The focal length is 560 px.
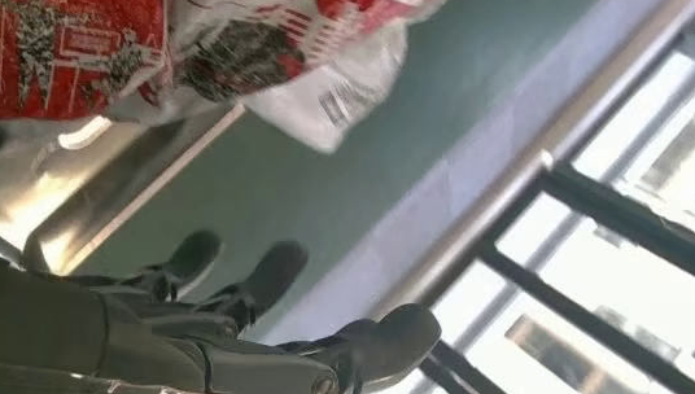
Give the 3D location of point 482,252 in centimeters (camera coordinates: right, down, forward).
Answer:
(68.3, 28.1, 295.9)

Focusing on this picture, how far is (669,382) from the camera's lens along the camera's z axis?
259.7 centimetres

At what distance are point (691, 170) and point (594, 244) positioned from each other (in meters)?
0.601

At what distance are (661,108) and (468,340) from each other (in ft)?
5.282

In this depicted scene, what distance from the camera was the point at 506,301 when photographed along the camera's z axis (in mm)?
2858

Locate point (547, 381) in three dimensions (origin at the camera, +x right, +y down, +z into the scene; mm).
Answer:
(907, 845, 2679)

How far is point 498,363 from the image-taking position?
107.85 inches

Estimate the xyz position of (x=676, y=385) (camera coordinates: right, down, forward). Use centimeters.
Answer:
(141.1, 81.6, 258.7)

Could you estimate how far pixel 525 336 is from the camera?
2.784m

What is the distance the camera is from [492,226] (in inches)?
118.52

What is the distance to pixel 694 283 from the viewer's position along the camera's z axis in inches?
109.72

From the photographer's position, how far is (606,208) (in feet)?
9.573

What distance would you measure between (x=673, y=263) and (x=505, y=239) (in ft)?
2.513

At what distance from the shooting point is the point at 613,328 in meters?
2.718

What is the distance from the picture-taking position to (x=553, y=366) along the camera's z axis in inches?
106.57

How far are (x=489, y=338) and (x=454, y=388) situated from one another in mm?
295
